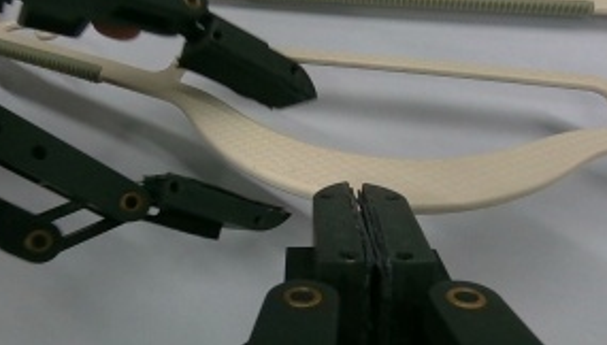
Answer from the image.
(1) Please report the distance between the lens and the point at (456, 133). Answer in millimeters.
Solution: Roughly 173 mm from the viewpoint.
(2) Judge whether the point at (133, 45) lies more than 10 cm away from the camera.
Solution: Yes.
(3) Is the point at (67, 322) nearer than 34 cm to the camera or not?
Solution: Yes.
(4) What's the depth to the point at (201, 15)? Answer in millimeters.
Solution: That's 137 mm.
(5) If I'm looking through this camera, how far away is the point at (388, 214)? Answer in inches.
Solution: The depth is 3.4 in.
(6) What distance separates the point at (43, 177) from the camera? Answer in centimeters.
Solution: It's roughly 10.8 cm from the lens.
